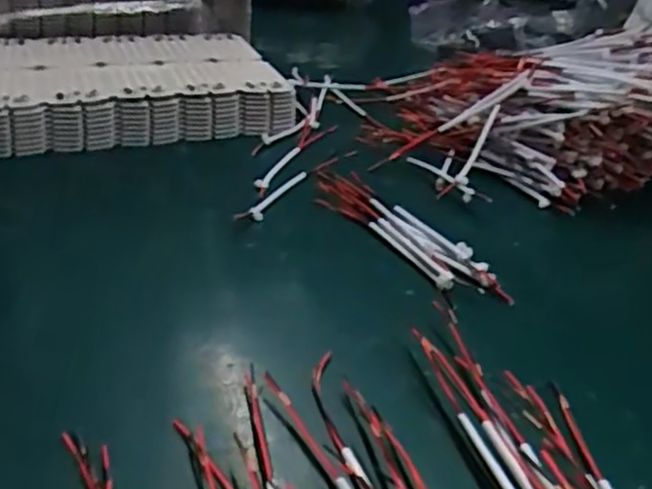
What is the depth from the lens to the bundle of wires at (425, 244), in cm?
44.2
